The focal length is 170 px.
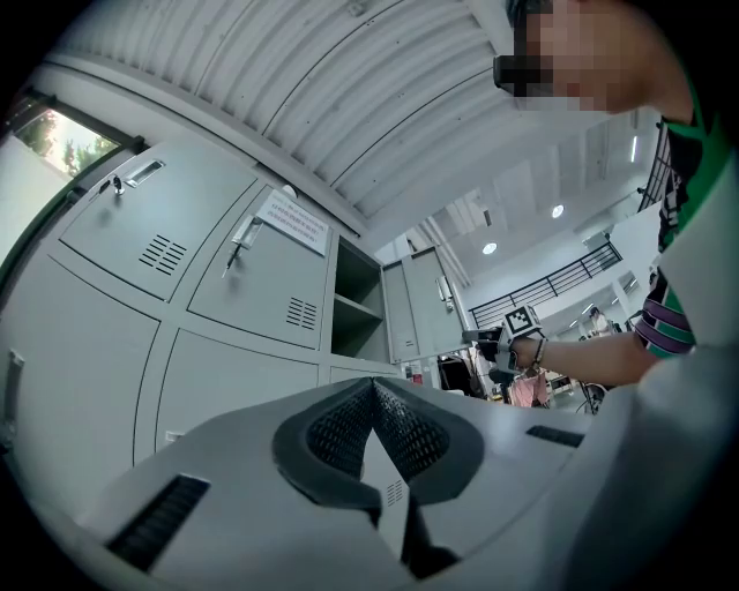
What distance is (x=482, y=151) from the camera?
1.009m

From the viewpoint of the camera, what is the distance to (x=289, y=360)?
300 millimetres

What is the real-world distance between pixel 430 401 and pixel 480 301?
702.0cm

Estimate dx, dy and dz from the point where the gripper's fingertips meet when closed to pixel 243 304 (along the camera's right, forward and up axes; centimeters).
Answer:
(-23.7, 16.6, 3.3)

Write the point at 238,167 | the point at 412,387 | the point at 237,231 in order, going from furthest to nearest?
1. the point at 238,167
2. the point at 237,231
3. the point at 412,387

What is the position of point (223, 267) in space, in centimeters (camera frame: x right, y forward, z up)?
(-27.1, 26.7, 4.9)

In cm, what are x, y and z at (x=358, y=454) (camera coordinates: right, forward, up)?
(-0.6, 8.1, -9.5)

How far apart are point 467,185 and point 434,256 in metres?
1.052

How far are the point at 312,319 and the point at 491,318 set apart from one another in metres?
6.810

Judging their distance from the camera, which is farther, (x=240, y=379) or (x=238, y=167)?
(x=238, y=167)

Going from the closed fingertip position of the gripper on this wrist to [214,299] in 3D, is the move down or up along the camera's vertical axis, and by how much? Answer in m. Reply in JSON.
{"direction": "up", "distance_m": 0.043}

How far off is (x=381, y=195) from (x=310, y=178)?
0.680 metres

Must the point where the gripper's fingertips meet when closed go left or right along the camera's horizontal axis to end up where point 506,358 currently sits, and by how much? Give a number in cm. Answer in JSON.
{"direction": "right", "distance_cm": 32.2}

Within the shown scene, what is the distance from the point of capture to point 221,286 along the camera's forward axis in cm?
25.3

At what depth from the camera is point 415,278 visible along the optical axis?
669mm

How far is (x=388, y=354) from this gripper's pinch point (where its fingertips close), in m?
0.478

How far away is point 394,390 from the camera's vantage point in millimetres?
89

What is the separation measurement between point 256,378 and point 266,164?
4.878ft

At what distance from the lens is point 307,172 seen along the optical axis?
1.250 m

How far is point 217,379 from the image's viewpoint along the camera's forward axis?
0.196 m

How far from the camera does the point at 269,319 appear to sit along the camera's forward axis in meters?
0.305

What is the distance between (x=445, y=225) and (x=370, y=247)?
3733 mm

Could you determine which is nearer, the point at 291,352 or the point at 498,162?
the point at 291,352

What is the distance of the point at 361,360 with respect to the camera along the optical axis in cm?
44.3

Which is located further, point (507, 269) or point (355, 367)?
point (507, 269)

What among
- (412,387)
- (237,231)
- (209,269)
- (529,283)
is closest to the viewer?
(412,387)

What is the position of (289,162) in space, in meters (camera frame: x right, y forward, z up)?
(-0.631, 1.113, 1.039)
